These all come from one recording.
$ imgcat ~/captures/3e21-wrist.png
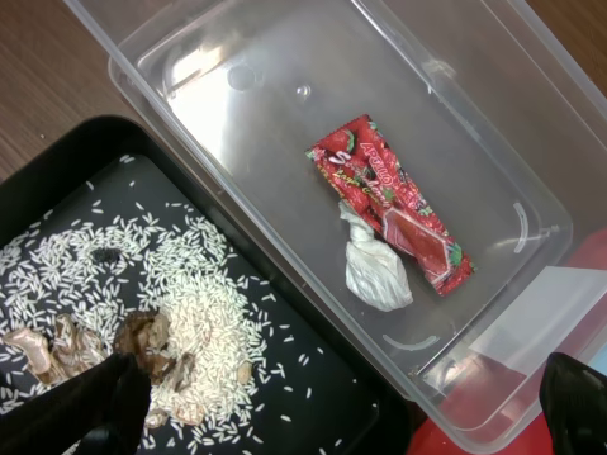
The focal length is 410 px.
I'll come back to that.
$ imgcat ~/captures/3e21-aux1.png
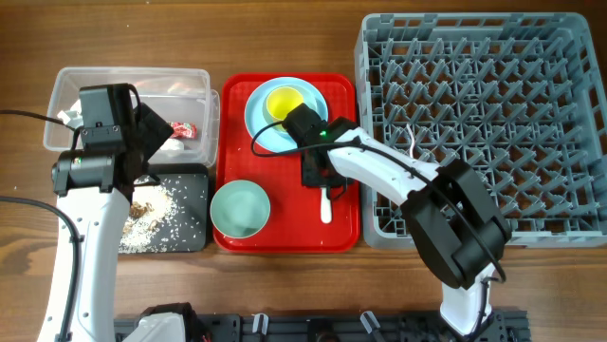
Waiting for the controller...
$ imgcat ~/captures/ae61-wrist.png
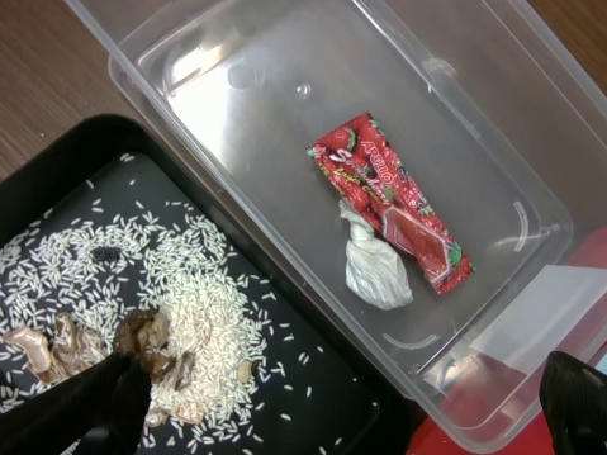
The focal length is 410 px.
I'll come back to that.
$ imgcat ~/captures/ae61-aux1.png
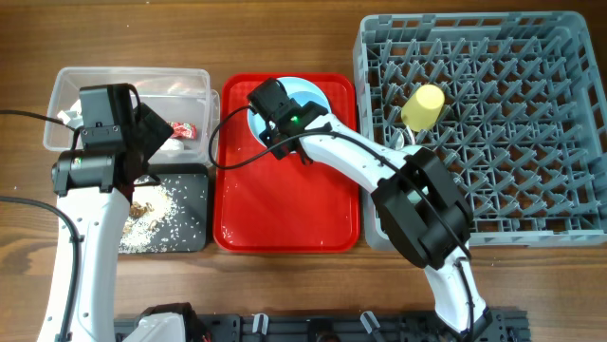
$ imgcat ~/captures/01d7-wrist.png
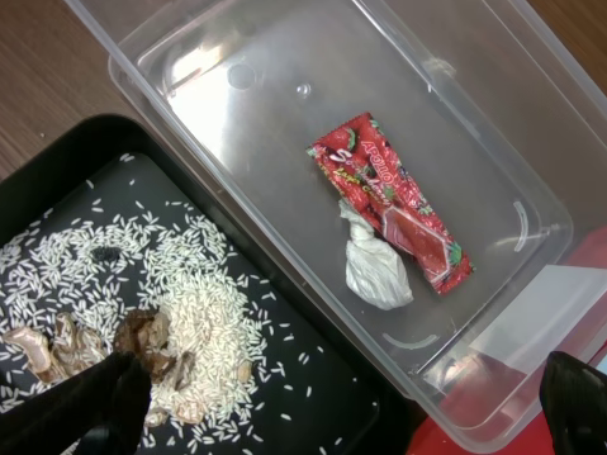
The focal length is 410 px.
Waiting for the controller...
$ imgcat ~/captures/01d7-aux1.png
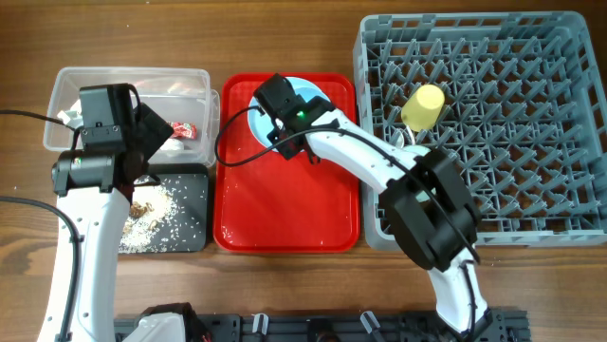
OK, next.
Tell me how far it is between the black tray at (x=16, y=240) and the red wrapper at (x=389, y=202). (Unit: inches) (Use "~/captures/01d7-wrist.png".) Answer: 9.3 inches.
